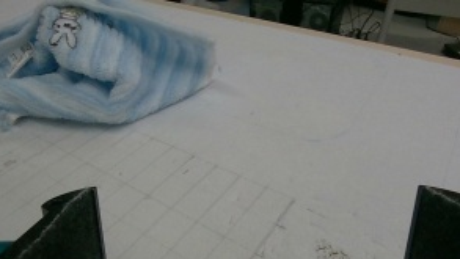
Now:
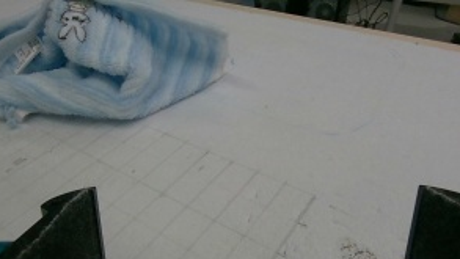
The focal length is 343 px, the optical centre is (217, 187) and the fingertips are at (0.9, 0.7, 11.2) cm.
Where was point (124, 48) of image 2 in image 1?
[114, 54]
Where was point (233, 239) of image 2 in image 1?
[213, 240]
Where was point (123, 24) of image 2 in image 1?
[113, 31]
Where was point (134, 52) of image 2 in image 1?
[123, 59]
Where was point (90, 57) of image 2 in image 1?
[80, 63]
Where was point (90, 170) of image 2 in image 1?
[78, 172]
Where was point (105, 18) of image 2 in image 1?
[97, 25]
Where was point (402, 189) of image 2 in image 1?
[378, 193]
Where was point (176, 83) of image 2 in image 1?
[165, 90]
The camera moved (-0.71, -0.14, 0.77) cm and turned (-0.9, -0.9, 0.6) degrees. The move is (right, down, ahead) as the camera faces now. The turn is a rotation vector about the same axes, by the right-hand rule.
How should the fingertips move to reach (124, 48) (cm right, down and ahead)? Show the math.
Same point in image 1: (114, 54)
Lens distortion: small
Without the rotation = (114, 54) rotated by (0.9, 0.9, -0.6) degrees = (118, 49)
Parallax in x = 118 - 124 = -6 px, too small to triangulate
Depth by eye: about 24.5 cm
Right of the camera: about -6.7 cm
Down from the camera: about -10.1 cm
From the fingertips = (right, down, depth) - fingertips = (-6.7, -10.1, 24.5) - (0.9, 0.7, 11.2) = (-7.6, -10.8, 13.3) cm
Between the fingers? no
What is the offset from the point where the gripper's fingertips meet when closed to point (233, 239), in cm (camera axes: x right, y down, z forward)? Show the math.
Same point in image 1: (213, 240)
Lens distortion: small
Without the rotation = (213, 240) rotated by (0.9, 0.9, -0.6) degrees = (219, 235)
Parallax in x = 219 - 233 = -14 px
Pixels from centre = 219 - 217 = 2 px
Depth = (focal length * move right - pixels from centre * move ahead) / parallax = (343 * (-0.71) - 2 * 0.77) / (-14) = (-243.53 - 1.54) / (-14) = -245.07 / (-14) = 17.5 cm
Right of the camera = (x - centre x) * depth / focal length = (233 - 217) * 17.5 / 343 = 0.8 cm
Down from the camera = (y - centre y) * depth / focal length = (239 - 187) * 17.5 / 343 = 2.7 cm
From the fingertips = (right, down, depth) - fingertips = (0.8, 2.7, 17.5) - (0.9, 0.7, 11.2) = (-0.1, 2.0, 6.3) cm
Between the fingers? no
